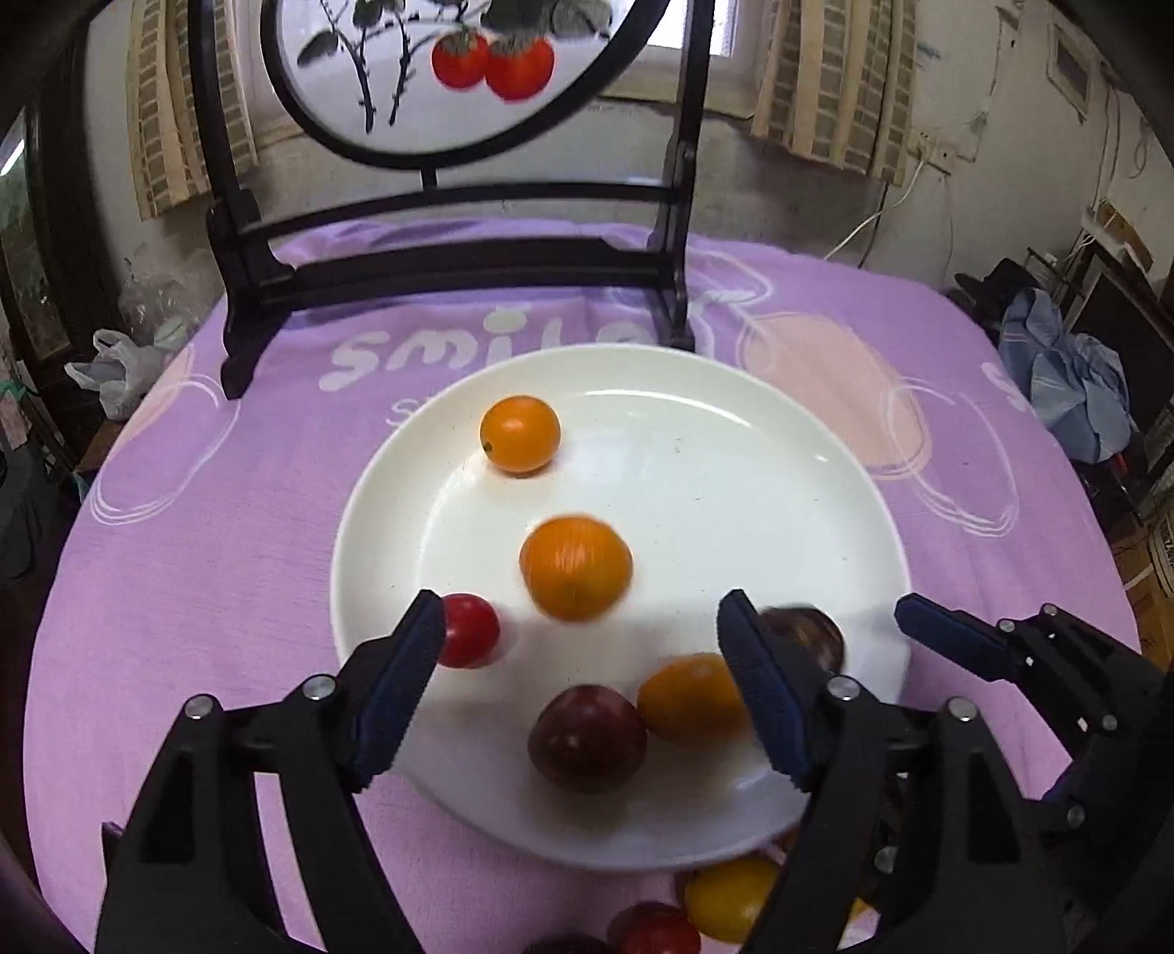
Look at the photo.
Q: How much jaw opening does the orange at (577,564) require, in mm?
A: That'd be about 42 millimetres.
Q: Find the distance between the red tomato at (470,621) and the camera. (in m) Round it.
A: I'd estimate 0.16 metres.
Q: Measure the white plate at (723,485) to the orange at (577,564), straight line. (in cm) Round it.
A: Straight line: 10 centimetres.
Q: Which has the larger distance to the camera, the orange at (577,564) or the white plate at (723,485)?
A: The white plate is the farther one.
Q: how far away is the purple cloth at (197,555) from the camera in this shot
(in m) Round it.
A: Around 0.19 metres.
